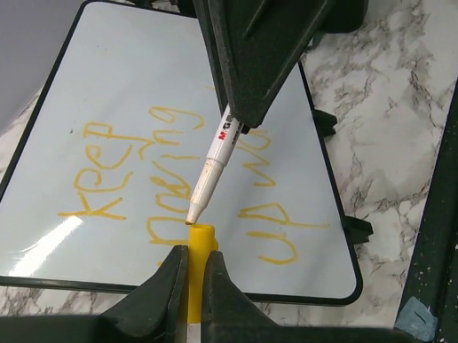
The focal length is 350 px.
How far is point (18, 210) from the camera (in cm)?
26.6
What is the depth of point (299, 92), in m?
0.43
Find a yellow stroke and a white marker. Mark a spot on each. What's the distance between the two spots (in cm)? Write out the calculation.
Yellow stroke: at (246, 213), depth ≈ 30.5 cm
White marker: at (230, 128), depth ≈ 15.1 cm
Offset across the image ≈ 4.2 cm
Depth offset = 30.5 - 15.1 = 15.4 cm
Total distance = sqrt(offset across the image^2 + depth offset^2) = sqrt(4.2^2 + 15.4^2) = 16.0 cm
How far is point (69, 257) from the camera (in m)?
0.25
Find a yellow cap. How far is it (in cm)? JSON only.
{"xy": [202, 243], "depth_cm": 14.3}
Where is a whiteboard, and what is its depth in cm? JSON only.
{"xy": [90, 207], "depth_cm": 27.9}
